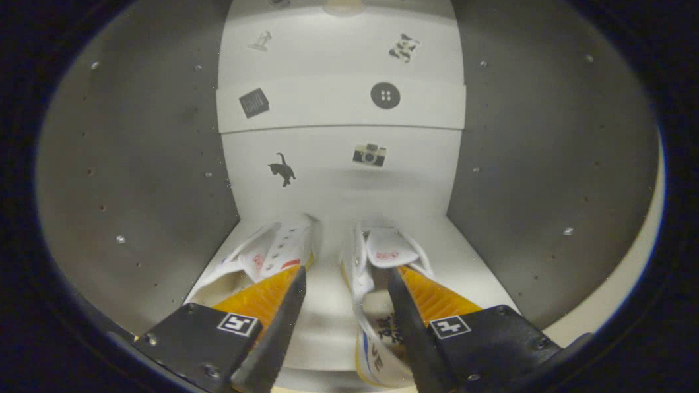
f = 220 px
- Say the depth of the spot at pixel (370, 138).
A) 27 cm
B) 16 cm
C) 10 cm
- A
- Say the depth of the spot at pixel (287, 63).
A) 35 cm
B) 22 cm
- B
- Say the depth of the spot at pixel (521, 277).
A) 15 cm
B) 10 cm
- A
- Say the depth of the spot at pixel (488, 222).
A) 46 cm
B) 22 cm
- B
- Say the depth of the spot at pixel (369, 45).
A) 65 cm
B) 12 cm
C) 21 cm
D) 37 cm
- C
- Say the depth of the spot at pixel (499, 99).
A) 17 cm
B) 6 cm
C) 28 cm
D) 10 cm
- A
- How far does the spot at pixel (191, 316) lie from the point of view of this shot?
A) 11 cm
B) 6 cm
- B
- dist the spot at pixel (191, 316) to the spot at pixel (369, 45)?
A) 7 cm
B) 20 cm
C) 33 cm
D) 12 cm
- C
